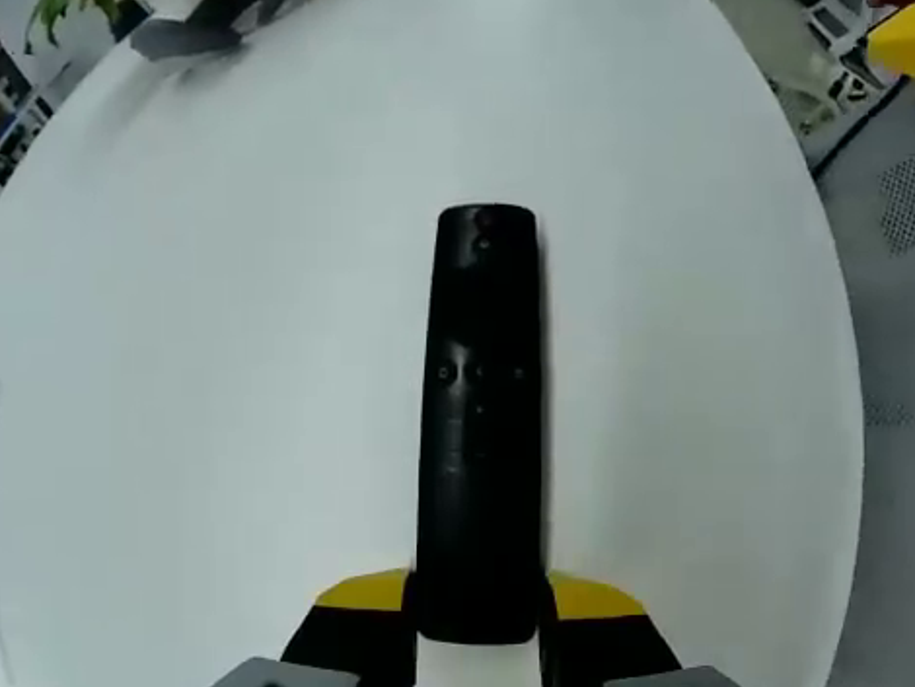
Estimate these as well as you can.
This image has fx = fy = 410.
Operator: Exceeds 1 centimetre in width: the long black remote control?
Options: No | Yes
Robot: Yes
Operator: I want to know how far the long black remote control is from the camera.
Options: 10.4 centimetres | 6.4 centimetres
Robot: 10.4 centimetres
